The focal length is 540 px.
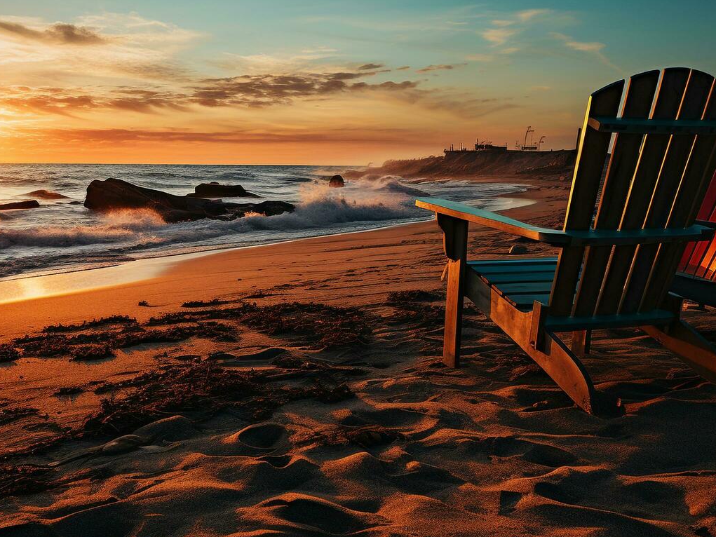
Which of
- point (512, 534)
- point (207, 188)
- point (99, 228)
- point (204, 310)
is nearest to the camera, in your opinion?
point (512, 534)

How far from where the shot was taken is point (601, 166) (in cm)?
220

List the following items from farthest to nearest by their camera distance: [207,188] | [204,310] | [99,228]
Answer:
[207,188], [99,228], [204,310]

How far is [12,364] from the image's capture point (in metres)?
3.50

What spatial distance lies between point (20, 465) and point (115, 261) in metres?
7.10

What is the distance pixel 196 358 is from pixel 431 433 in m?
1.73

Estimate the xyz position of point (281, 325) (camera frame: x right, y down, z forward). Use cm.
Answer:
(-57, 42, 410)

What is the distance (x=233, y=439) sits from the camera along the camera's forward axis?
236 centimetres

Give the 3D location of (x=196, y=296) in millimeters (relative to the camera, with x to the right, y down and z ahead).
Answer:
(-1628, 282, 5511)

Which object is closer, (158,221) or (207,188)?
(158,221)

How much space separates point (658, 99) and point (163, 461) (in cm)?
259

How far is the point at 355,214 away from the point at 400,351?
12772 millimetres

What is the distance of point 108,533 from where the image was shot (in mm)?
1750

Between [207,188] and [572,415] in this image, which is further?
[207,188]

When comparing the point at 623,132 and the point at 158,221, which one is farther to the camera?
the point at 158,221

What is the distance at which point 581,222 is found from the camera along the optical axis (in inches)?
96.6

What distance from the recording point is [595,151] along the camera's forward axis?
2.28 m

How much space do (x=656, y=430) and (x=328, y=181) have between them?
38149 mm

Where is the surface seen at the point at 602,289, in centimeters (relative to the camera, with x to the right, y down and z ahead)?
(119, 10, 264)

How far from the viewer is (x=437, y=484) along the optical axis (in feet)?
6.51

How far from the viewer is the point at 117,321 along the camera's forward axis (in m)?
4.52

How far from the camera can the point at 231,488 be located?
6.46ft

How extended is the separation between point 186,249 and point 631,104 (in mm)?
8965
